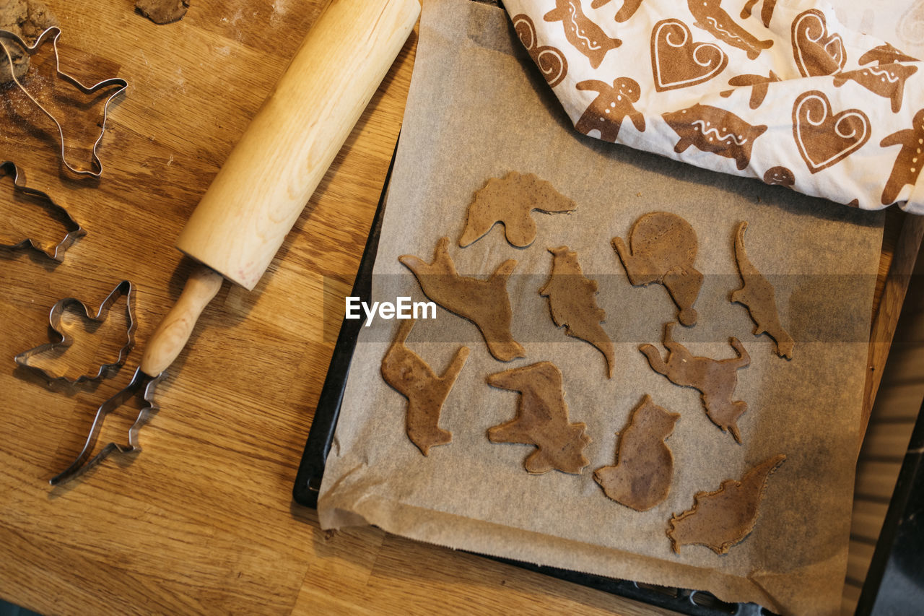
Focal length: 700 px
[request] Distance, point [422, 248] to the wooden rolling pin handle at pixel [180, 320]? Reply in plain English.
[reply] It comes to 16.2 cm.
[request] Depth to the cat shaped cookie dough at pixel [641, 458], please. Reply in plain English.
[reply] Its depth is about 45.2 cm.
[request] Measure the straight-line distance from the cat shaped cookie dough at pixel [641, 458] to the raw gingerbread cookie at pixel [759, 299]. Reply in plain English.
[reply] My estimate is 13.7 cm.
[request] Distance from camera to point [422, 248]: does it exceed 34 cm?
[reply] yes
[request] Next, the distance between point [140, 250] and the dog shaped cookie dough at pixel [704, 378]. Reply in plain English.
[reply] Close to 39.3 cm.
[request] Find the distance between the wooden rolling pin handle at pixel [180, 320] and the camera. Reply in plain English.
[reply] I'd say 43.5 cm.
[request] What's the distance to point [634, 285] from the camera position? Reply in plain English.
[reply] 47.8 cm or so.
[request] Work out how far point [94, 354] is from point [634, 285]. Reply in plain English.
[reply] Best guess: 36.8 cm.
